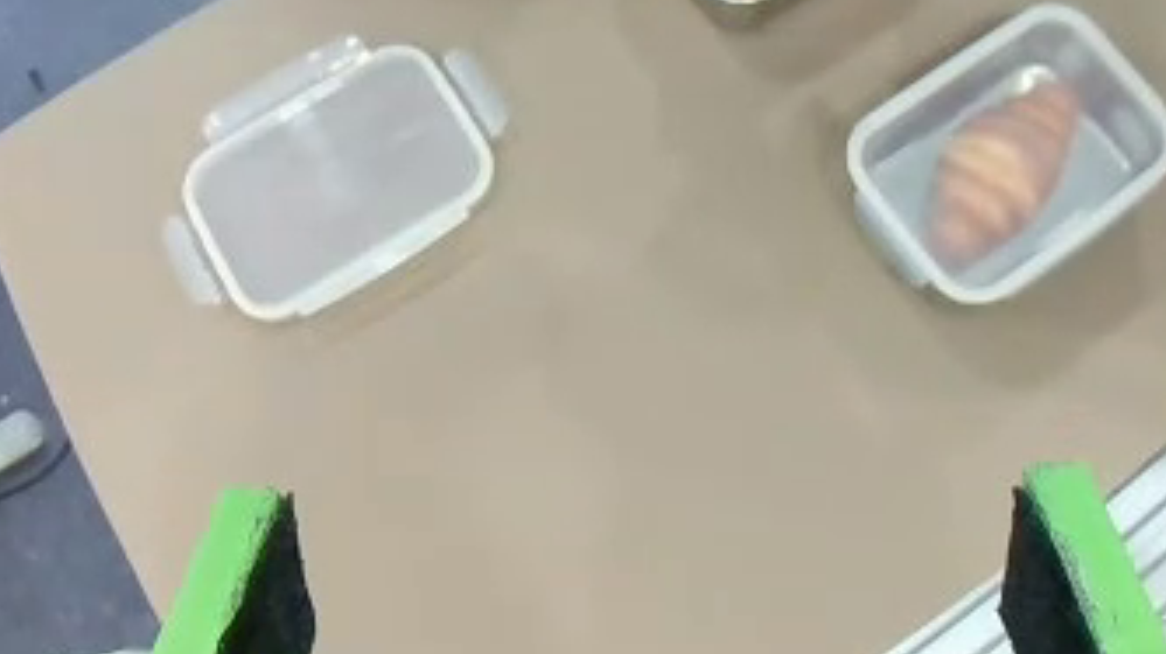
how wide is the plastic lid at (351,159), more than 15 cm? Yes.
